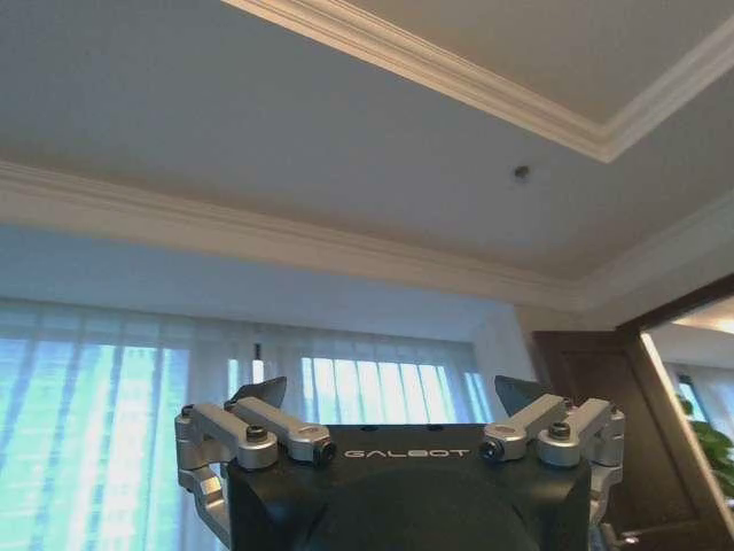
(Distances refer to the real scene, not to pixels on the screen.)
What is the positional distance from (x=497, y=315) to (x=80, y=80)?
2420 millimetres

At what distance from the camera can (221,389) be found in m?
2.564

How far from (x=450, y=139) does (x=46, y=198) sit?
5.133 feet

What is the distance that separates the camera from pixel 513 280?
9.282 ft

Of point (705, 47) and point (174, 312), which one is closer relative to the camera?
point (705, 47)

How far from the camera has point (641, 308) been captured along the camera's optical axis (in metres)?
2.769

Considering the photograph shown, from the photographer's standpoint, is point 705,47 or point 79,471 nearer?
point 705,47

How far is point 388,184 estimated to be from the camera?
2010 millimetres

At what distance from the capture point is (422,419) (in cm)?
303.2

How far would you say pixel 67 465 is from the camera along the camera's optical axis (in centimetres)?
205.2

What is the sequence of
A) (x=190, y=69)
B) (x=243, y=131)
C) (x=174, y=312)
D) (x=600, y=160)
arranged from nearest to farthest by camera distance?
1. (x=190, y=69)
2. (x=243, y=131)
3. (x=600, y=160)
4. (x=174, y=312)

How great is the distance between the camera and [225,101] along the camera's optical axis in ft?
5.025

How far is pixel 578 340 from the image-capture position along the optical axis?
102.17 inches

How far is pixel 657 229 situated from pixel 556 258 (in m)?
0.574

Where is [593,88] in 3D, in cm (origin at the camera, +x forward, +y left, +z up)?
(186.7, -93.3, 79.3)

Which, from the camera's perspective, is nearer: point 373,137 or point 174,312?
point 373,137

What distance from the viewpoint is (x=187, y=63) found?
139.2cm

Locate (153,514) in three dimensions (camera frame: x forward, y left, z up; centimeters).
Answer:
(212.2, 102.6, -111.7)

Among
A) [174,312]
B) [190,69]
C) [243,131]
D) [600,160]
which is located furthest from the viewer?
[174,312]

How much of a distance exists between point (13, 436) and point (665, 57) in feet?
10.486

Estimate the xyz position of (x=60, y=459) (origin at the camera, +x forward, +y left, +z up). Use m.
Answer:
(2.050, 1.417, -0.826)

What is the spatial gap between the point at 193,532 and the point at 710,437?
2787mm

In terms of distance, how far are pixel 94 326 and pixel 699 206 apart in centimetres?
334.4
